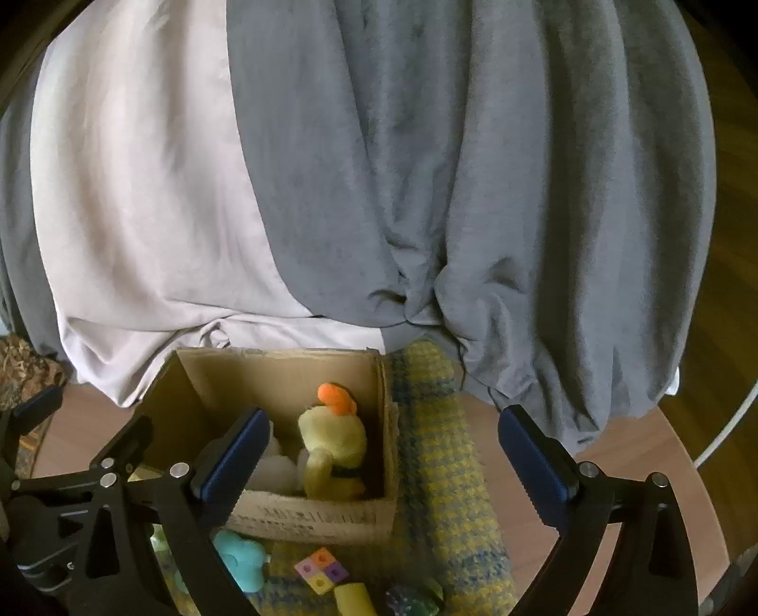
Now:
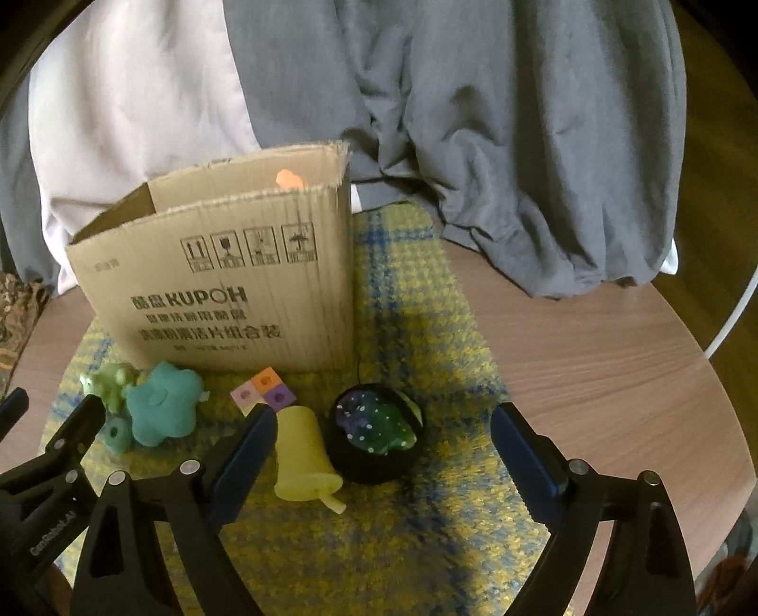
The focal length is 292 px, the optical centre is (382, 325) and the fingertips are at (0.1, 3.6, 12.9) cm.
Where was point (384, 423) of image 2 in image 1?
[420, 607]
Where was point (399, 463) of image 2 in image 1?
out of view
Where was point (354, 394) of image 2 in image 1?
[399, 588]
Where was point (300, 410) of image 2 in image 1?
[354, 586]
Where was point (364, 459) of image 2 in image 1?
out of view
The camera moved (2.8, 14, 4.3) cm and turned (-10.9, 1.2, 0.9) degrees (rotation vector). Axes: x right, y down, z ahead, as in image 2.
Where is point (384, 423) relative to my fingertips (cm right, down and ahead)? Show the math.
Same point in image 1: (420, 607)
Lens distortion: too large to triangulate
Depth: about 14.5 cm
Right of the camera = (x - centre x) * depth / focal length = (384 - 382) * 14.5 / 292 = 0.1 cm
Down from the camera = (y - centre y) * depth / focal length = (423 - 325) * 14.5 / 292 = 4.9 cm
From the fingertips = (right, down, depth) - fingertips = (0.1, 4.9, 14.5) - (0.1, 3.6, 12.9) = (0.0, 1.3, 1.6) cm
Would the fingertips close on that exact spot? maybe
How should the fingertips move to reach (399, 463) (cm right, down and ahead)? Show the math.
Same point in image 1: out of view, so can't triangulate
Depth: about 14.3 cm
Right of the camera: about 0.9 cm
Down from the camera: about 7.3 cm
From the fingertips = (right, down, depth) - fingertips = (0.9, 7.3, 14.3) - (0.1, 3.6, 12.9) = (0.8, 3.7, 1.4) cm
Would the fingertips close on that exact spot? no
